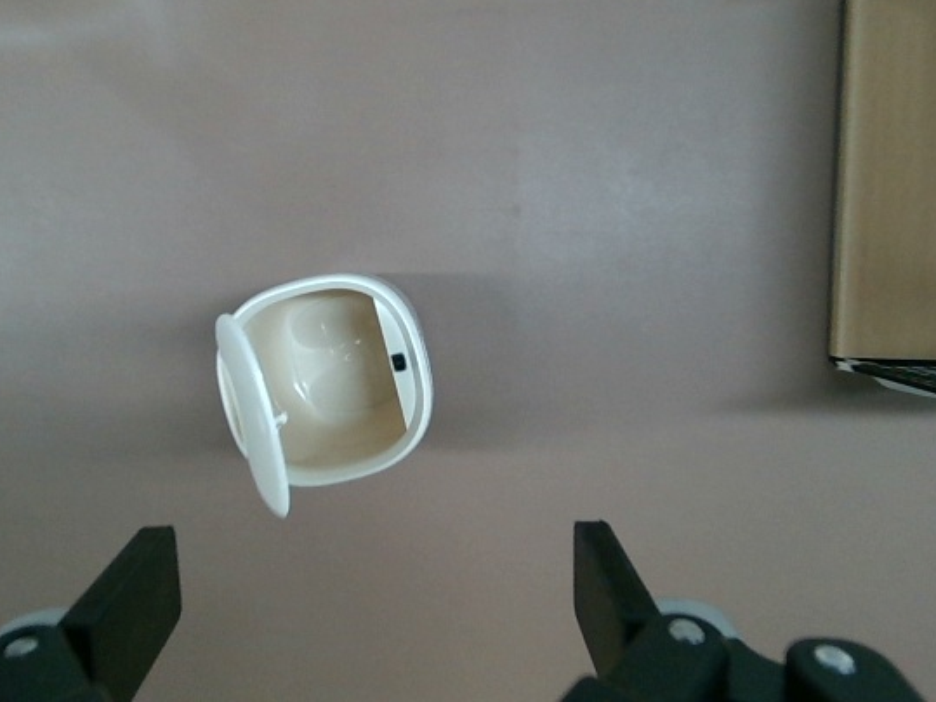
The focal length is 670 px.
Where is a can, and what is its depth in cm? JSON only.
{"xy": [351, 395], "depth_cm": 53.0}
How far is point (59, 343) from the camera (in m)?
0.56
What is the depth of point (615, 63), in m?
0.53
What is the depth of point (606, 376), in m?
0.55
